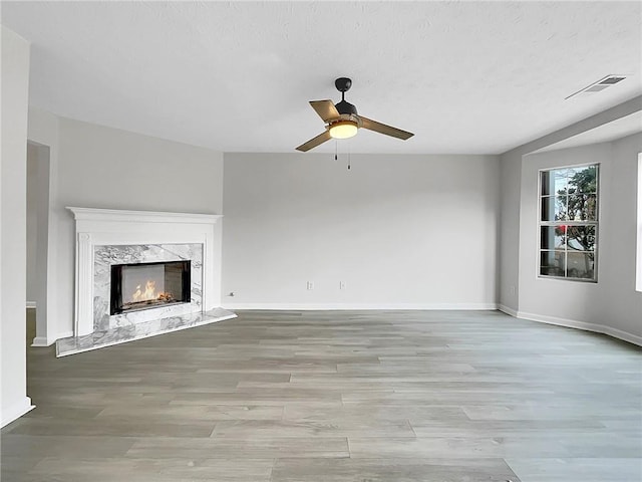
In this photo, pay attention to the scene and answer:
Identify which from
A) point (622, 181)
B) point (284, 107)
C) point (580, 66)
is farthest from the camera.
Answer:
point (622, 181)

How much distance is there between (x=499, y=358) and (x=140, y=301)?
4435 mm

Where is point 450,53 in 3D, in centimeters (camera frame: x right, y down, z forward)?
(94, -135, 239)

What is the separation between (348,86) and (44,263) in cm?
373

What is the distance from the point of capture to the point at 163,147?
15.4ft

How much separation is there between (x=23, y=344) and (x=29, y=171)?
15.6ft

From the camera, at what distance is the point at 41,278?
3.66 metres

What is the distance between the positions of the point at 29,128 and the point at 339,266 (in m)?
4.21

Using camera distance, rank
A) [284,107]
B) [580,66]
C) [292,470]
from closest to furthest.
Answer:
[292,470]
[580,66]
[284,107]

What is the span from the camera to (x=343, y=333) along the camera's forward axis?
4148 millimetres

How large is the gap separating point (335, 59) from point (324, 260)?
3440mm

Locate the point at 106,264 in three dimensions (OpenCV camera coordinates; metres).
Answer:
(-2.65, 0.29, 4.11)

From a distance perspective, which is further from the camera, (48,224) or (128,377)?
(48,224)

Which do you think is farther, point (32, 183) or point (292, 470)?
point (32, 183)

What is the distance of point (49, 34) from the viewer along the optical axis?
7.25 ft

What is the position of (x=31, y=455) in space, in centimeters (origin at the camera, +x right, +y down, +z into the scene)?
(-160, 118, 183)

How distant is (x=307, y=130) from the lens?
419cm

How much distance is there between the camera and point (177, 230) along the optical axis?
15.7ft

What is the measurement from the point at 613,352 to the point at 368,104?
3.65 metres

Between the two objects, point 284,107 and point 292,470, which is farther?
point 284,107

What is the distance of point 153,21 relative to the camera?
207 centimetres

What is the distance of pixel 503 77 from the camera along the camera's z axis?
2.76 meters

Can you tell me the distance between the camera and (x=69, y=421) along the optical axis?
7.10 ft
